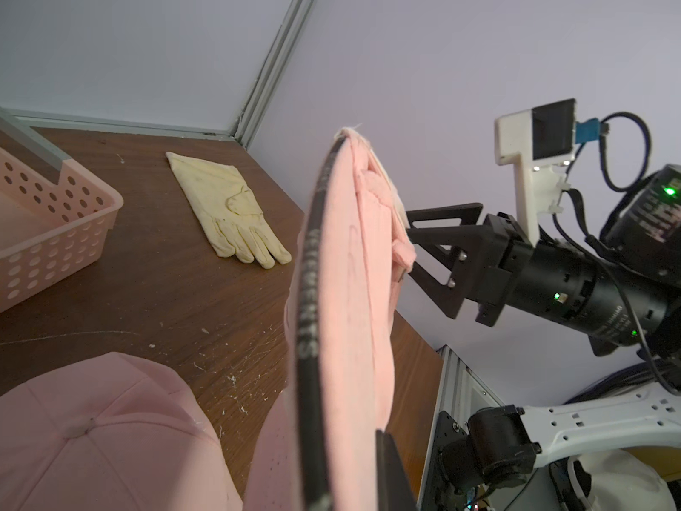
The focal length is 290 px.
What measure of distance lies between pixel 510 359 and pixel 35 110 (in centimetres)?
92.2

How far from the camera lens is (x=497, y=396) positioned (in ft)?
2.18

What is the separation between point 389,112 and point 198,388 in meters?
0.58

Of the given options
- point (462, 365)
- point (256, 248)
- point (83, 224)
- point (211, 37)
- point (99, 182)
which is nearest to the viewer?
point (83, 224)

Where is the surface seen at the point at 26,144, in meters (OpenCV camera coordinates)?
(-0.309, -0.102, 0.311)

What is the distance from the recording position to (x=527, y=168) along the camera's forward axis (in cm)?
19.6

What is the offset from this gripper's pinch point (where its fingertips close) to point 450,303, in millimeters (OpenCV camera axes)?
(81, -22, 127)

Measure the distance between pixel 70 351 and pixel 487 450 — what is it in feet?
1.58

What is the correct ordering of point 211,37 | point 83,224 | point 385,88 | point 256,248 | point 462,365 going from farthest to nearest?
point 462,365 > point 385,88 > point 211,37 > point 256,248 > point 83,224

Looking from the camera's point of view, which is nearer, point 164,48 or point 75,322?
point 75,322

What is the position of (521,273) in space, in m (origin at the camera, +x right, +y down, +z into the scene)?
(0.128, 0.012, 0.195)

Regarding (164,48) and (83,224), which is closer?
(83,224)

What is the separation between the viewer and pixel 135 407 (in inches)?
7.39

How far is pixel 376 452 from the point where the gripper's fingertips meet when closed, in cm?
3.1

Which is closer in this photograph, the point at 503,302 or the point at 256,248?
the point at 503,302

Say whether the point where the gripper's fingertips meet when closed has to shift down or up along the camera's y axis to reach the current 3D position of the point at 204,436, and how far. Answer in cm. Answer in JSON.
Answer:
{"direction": "down", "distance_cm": 6.6}

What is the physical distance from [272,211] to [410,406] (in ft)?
1.47

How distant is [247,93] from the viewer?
68.4 centimetres

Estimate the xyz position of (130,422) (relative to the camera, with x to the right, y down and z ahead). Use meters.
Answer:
(-0.130, 0.097, 0.178)

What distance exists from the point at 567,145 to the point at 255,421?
374 mm

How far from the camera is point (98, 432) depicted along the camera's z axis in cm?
16.7

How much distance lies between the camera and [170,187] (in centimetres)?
48.9

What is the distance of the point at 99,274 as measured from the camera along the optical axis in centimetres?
33.1

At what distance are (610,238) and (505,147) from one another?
0.10 meters

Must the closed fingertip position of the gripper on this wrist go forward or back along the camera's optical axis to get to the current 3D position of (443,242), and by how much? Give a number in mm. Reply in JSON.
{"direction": "forward", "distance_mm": 121}

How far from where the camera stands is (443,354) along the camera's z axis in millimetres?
652

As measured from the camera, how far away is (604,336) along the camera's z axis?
0.668 feet
